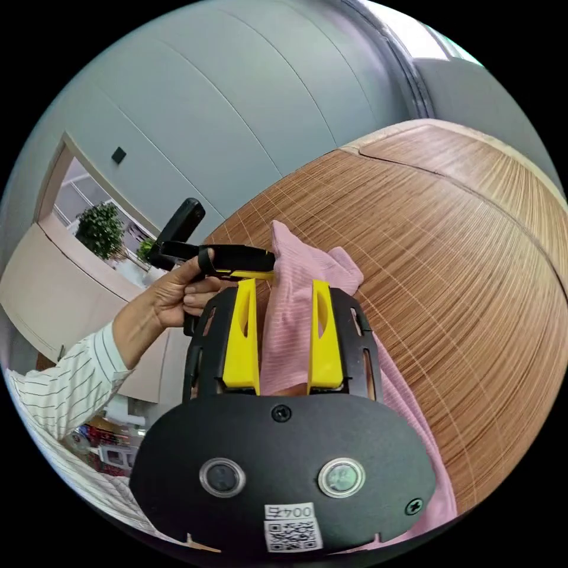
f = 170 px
Given the surface at (187, 161) and the surface at (250, 206), the farther one from the lens is the surface at (187, 161).
In camera coordinates, the surface at (171, 187) has a depth of 41.0 inches.
The Euclidean distance from the surface at (358, 430) to the surface at (414, 197) measures 20.6 inches.
Ranking the surface at (292, 227) and the surface at (358, 430) by depth, the farther comes out as the surface at (292, 227).
The camera is separated from the surface at (261, 206) by 26.0 inches.
The picture puts the surface at (414, 197) at a depth of 12.9 inches.
The distance separating the surface at (187, 161) and the surface at (250, 206) is roughly 36.3 inches.
The surface at (261, 206) lies at a distance from the surface at (292, 227) of about 10.4 inches.
